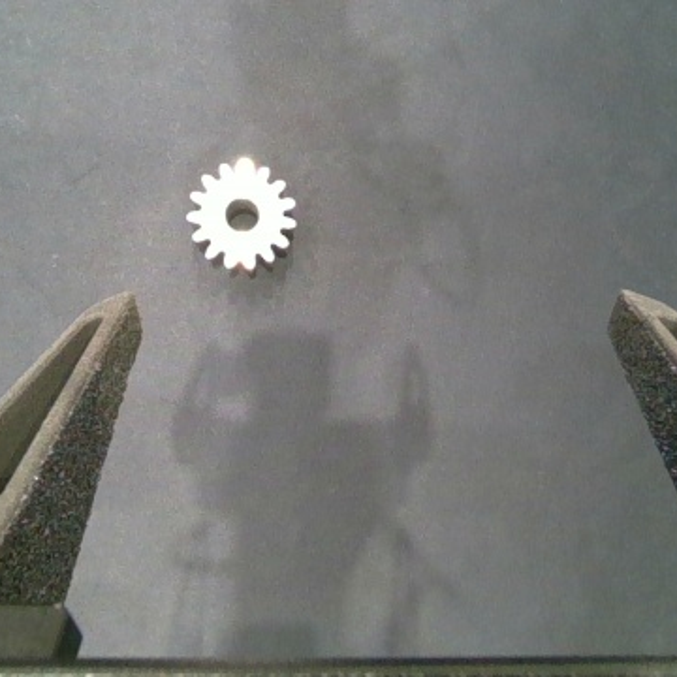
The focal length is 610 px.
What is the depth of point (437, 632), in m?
0.33
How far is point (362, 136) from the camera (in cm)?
31.7
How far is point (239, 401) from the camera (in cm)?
31.4
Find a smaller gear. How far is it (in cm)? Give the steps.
Location: (241, 219)
Endpoints: (218, 177), (269, 261)
Span in pixels = √((269 - 218)² + (261 - 177)²) = 98 px
Real span ≈ 4.6 cm
Depth = focal length · real span / span in pixels = 610 · 4.6 / 98 = 28.6 cm
